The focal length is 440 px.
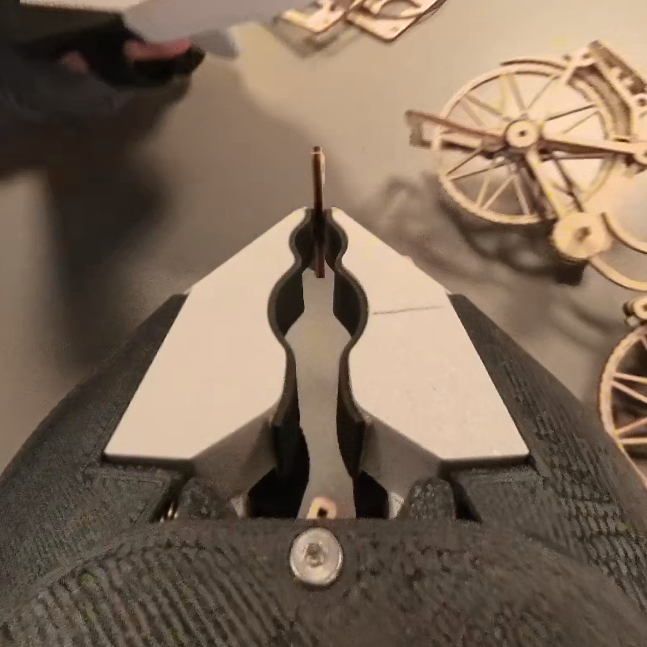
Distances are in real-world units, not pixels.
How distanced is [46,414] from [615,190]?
233mm

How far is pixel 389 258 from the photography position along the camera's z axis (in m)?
0.11

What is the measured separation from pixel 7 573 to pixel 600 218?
18.3cm

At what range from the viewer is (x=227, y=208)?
0.667ft

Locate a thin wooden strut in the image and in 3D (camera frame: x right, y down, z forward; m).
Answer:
(317, 181), at (-0.002, -0.050, 0.145)

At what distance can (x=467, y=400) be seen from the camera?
0.250 feet

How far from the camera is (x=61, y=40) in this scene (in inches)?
5.01

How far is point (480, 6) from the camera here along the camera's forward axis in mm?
225

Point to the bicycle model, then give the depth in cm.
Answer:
(618, 238), 15.4 cm

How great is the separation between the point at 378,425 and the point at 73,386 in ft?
0.52

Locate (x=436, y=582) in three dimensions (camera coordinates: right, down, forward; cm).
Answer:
(1.2, 2.7, 5.3)

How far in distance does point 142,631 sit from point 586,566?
5.0 centimetres

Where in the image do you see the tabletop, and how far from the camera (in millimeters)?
(193, 238), 201 millimeters

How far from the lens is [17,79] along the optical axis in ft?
0.65

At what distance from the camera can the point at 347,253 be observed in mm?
107

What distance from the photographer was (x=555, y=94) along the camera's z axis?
0.16 metres

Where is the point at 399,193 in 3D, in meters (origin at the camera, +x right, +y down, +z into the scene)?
(0.035, -0.062, 0.196)
